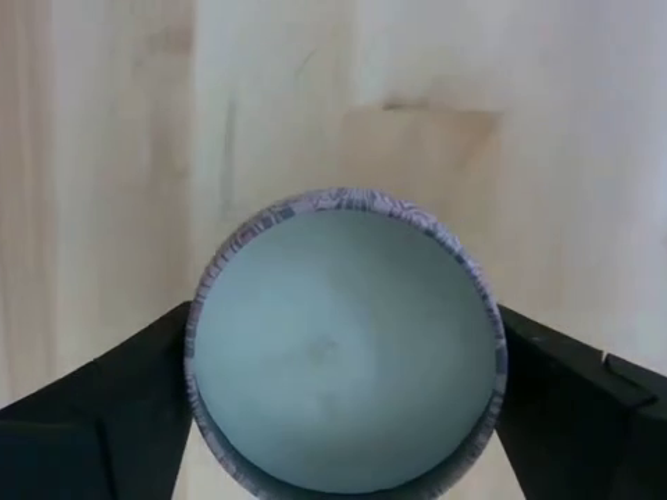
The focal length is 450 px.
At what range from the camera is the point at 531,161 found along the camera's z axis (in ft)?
0.433

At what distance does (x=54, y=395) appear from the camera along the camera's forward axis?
0.200 ft

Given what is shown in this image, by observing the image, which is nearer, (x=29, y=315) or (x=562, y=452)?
(x=562, y=452)

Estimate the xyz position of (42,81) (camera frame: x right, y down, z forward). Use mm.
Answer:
(-88, -51, 130)

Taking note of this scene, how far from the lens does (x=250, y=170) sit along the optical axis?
0.133m

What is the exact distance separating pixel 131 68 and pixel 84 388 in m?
0.102

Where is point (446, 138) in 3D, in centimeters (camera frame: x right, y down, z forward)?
(3.2, -3.2, 13.2)

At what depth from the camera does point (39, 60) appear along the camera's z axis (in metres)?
0.129

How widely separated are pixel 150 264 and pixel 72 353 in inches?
1.58

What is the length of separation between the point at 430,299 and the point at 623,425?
34mm

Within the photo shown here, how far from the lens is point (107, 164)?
13.3 centimetres

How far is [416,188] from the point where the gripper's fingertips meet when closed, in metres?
0.048

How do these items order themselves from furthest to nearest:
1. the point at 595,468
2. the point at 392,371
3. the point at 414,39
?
the point at 414,39, the point at 392,371, the point at 595,468

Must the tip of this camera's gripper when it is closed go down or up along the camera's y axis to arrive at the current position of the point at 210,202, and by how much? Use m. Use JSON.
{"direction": "up", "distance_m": 0.033}

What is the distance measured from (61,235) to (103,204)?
1.7cm

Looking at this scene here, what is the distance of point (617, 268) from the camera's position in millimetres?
135

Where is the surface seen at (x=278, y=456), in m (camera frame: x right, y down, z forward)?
(-0.011, 0.040, 0.087)

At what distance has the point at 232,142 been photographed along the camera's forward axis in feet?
0.433

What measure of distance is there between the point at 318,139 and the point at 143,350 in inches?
3.14

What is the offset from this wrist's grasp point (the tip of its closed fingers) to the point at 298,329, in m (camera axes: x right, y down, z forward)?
(-0.010, -0.003, -0.022)

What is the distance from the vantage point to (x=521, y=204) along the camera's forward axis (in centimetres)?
13.4

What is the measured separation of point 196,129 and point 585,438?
11.9 cm

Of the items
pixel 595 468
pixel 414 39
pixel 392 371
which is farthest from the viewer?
pixel 414 39

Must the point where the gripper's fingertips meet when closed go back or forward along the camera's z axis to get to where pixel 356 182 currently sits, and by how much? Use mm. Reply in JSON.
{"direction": "forward", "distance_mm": 23}

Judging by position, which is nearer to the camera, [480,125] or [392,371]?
[392,371]

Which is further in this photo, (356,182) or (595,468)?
(356,182)

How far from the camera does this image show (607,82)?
129 millimetres
